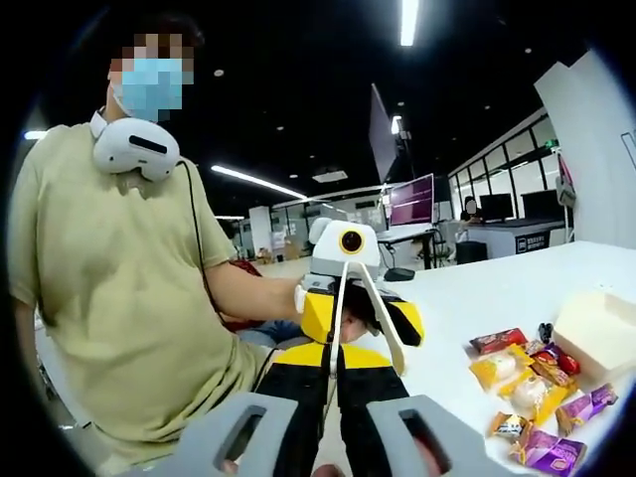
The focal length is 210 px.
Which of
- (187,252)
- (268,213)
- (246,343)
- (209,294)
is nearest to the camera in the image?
(187,252)

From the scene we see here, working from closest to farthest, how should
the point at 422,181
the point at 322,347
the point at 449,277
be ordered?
the point at 322,347 < the point at 449,277 < the point at 422,181

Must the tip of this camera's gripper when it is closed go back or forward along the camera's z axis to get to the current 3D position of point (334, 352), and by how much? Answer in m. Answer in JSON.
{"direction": "back", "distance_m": 0.028}

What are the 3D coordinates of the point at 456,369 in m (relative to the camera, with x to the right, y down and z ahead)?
(0.154, 0.145, 0.191)

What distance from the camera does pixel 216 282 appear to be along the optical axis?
340 mm

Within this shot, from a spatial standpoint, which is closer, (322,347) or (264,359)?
(322,347)

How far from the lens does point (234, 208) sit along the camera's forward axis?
4.691m

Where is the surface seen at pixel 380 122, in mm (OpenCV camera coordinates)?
(228, -589, 819)

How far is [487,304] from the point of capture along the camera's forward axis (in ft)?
1.067

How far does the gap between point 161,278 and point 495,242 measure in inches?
108.03

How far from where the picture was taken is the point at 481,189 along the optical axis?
12.669 ft

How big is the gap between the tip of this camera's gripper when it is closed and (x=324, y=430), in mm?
118

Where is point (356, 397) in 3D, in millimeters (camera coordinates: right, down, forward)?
(10, 55, 63)

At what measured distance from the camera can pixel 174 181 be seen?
0.252 meters

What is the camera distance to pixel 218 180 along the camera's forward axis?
3807 mm

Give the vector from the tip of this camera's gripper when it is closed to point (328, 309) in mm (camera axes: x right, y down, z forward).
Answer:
(-13, -16, 8)

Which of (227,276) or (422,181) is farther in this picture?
(422,181)

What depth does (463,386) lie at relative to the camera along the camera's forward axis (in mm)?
159

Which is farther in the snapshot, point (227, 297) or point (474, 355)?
point (227, 297)

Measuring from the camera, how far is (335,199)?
15.830ft

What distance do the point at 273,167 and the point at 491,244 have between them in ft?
13.054

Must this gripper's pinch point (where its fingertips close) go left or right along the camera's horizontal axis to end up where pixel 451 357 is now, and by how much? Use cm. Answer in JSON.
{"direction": "right", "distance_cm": 14.9}

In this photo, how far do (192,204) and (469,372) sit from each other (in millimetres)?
469

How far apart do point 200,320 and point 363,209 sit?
4.740 m

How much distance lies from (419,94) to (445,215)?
2919 millimetres

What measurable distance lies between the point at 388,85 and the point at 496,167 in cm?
314.6

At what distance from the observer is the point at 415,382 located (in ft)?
0.634
